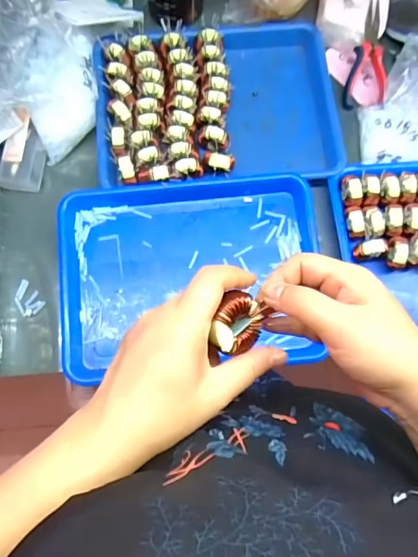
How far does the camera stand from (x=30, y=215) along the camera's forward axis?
591 mm

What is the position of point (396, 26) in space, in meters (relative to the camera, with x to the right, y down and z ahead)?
(0.273, -0.367, 0.633)

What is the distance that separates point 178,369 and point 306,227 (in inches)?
14.45

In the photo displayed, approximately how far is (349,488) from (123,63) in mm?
580

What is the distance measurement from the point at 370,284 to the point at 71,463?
212mm

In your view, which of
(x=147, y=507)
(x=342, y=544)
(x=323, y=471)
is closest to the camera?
(x=342, y=544)

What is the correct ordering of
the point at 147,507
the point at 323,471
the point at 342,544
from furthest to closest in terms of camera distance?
the point at 323,471 > the point at 147,507 > the point at 342,544

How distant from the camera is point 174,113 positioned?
579 mm

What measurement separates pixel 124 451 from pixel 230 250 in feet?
1.186

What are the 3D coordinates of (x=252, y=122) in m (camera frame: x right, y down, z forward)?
(0.063, -0.226, 0.631)

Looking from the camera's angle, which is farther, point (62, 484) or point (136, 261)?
point (136, 261)

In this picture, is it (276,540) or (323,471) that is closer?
(276,540)

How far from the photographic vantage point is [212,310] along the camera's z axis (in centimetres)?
27.3

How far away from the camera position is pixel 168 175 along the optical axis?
572 mm

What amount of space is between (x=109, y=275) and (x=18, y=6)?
329 mm

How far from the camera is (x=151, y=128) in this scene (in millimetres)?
576

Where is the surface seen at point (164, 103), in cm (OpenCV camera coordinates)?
(-6.2, -24.2, 60.1)

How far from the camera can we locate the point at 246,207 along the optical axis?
590 millimetres

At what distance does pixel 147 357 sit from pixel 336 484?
0.404 feet

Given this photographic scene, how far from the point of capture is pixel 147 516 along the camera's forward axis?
0.626ft

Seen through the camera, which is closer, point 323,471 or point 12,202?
point 323,471

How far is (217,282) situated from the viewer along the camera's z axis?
0.274 m

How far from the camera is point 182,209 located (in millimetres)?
591
